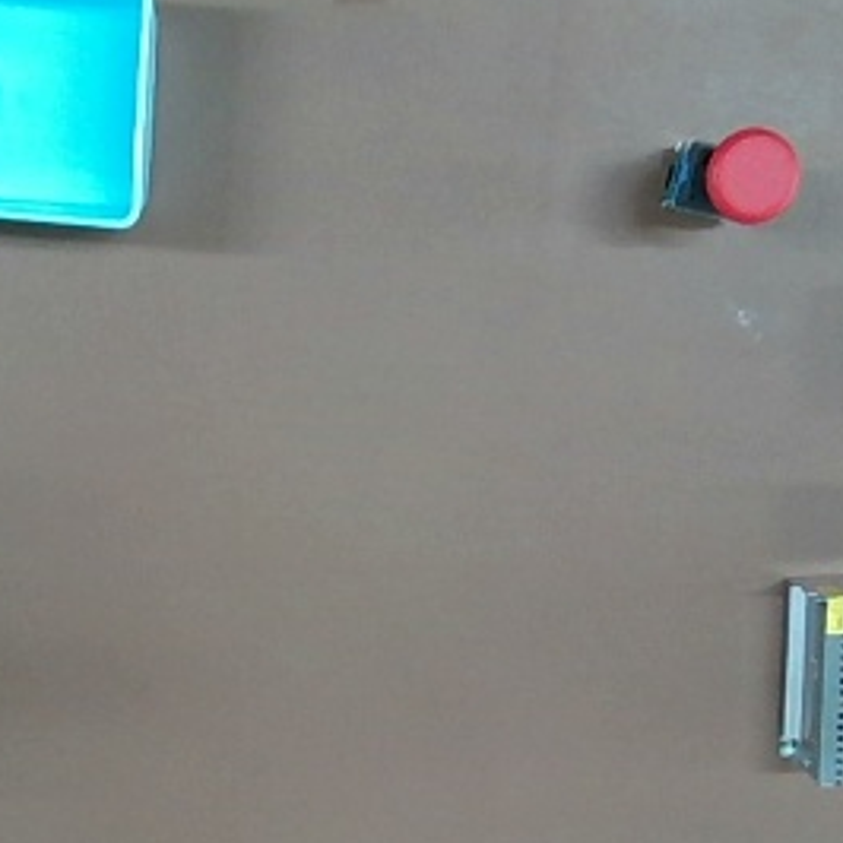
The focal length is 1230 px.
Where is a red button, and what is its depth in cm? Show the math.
Location: (755, 166)
Opposite edges: (705, 175), (800, 175)
Apparent span = 800 - 705 = 95 px
Real span: about 4.0 cm
Depth = focal length * real span / apparent span = 1230 * 4.0 / 95 = 51.8 cm
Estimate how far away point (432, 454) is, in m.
0.606
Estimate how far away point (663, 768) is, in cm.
64.3
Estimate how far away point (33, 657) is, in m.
0.627
